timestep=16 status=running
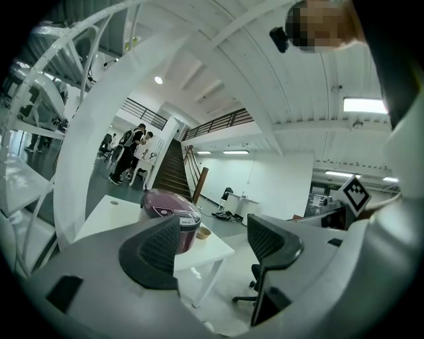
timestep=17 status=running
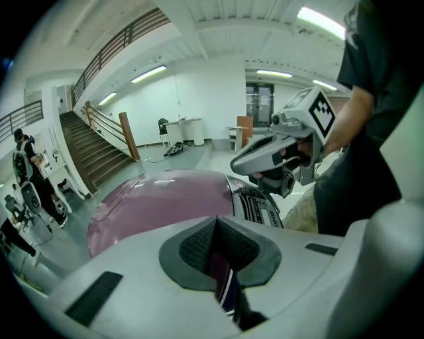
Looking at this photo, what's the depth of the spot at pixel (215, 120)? 2.80 metres
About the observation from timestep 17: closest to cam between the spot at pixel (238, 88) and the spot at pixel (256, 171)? The spot at pixel (256, 171)
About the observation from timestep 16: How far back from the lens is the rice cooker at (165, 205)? 0.36 metres
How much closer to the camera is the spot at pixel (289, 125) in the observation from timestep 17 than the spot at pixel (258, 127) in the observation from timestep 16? 2.24 metres
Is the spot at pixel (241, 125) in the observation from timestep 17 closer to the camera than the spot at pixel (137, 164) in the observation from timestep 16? Nope
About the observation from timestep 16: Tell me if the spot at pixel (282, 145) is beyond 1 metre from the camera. Yep
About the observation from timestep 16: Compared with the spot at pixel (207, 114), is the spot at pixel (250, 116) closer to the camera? Yep
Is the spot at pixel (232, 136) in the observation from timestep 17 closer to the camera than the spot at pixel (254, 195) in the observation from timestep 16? Yep
